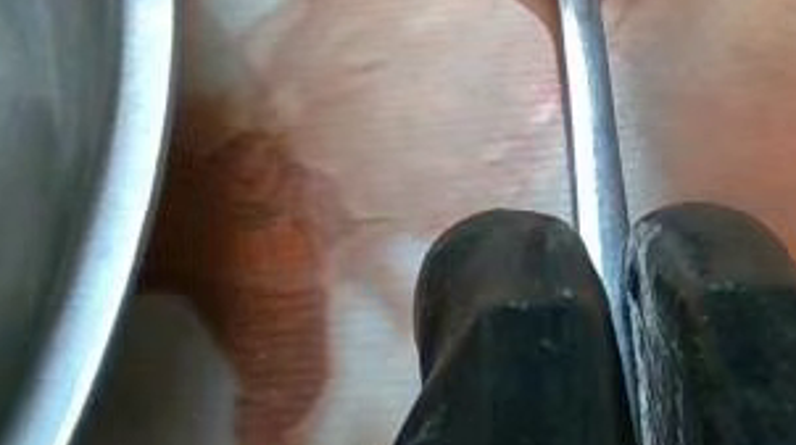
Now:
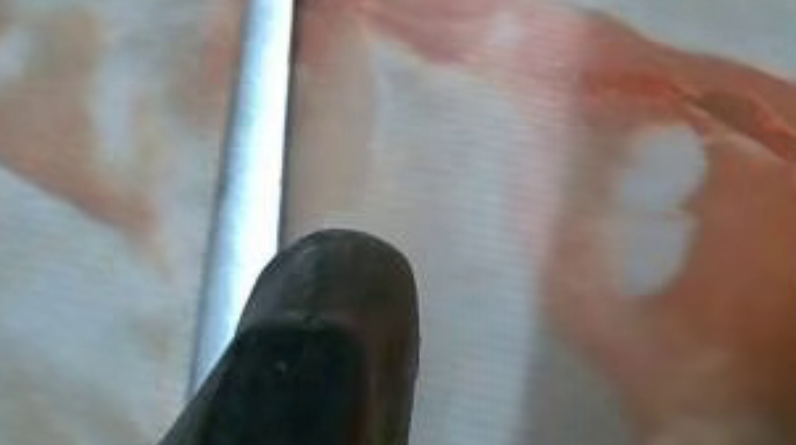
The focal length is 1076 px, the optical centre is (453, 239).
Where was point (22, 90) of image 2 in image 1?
out of view
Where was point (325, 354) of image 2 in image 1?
on the gripper
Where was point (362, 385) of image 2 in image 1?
on the gripper
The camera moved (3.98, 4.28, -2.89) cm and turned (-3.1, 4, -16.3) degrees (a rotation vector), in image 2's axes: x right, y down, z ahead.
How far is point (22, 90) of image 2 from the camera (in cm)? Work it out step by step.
In image 1: out of view, so can't triangulate
Depth ~ 12.9 cm
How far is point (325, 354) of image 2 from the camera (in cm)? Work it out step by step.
In image 1: it moves with the camera, so can't triangulate
Depth ~ 7.0 cm
